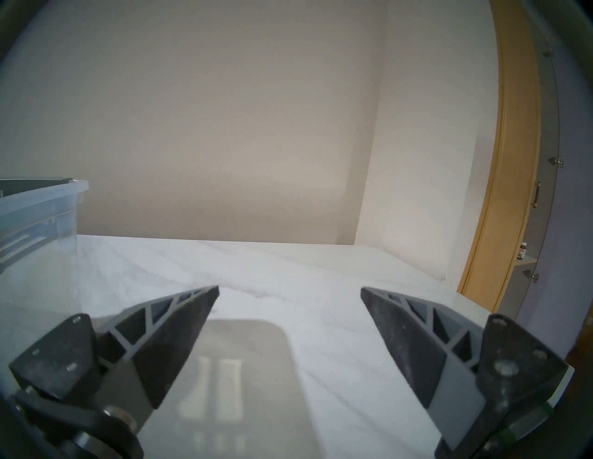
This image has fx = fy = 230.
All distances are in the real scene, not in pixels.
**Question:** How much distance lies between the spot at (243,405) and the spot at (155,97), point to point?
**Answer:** 1016 mm

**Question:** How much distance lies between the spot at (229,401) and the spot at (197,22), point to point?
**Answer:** 1181 mm

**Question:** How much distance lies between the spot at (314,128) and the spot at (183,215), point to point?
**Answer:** 693 mm

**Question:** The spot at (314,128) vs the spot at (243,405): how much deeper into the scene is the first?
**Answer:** 748 mm

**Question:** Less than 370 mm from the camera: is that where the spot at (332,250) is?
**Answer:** No

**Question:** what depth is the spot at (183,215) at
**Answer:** 933 mm

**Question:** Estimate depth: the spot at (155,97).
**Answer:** 786 mm

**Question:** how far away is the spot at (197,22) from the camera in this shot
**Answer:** 743 mm

